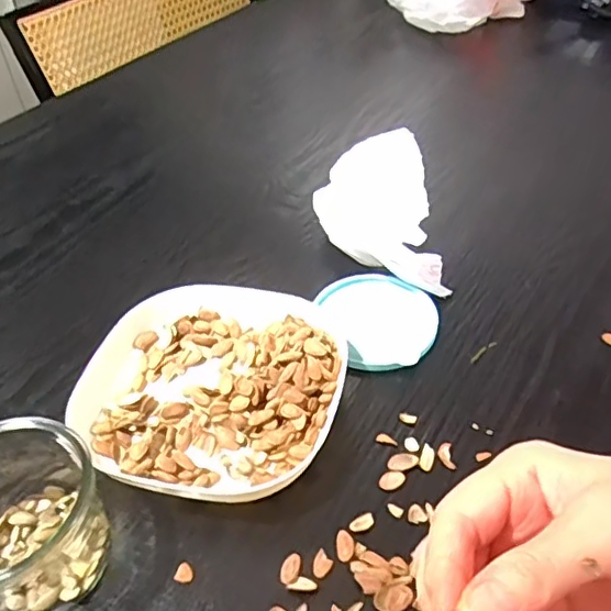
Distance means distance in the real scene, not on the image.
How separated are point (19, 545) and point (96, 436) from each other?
0.212 feet

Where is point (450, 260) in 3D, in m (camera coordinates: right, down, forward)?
(0.104, -0.032, 0.448)

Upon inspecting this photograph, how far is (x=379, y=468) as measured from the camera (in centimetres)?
33.1

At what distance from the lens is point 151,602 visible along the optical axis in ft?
0.939

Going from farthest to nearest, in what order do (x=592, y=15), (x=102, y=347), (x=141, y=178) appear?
(x=592, y=15) → (x=141, y=178) → (x=102, y=347)

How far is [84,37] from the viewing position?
0.867m

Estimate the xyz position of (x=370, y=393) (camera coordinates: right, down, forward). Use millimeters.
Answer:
(38, 52, 364)

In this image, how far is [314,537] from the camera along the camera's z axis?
304 mm

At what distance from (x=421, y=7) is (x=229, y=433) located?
0.587 meters

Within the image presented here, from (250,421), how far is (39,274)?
8.91 inches

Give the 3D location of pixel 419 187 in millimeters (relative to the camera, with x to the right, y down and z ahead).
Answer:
(87, -90, 472)

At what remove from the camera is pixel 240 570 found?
294 mm

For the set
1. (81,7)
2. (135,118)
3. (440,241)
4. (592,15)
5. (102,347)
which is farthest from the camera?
(81,7)

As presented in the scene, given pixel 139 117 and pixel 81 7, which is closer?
pixel 139 117

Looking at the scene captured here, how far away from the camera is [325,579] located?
0.289 m

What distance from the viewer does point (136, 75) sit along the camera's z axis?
0.747m

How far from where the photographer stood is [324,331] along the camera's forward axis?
379 mm

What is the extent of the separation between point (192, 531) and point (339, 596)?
0.079 m

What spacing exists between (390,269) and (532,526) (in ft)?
0.725

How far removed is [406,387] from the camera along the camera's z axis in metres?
0.366

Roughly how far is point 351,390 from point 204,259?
6.58 inches

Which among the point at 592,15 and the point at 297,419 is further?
the point at 592,15

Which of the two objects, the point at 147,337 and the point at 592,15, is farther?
the point at 592,15
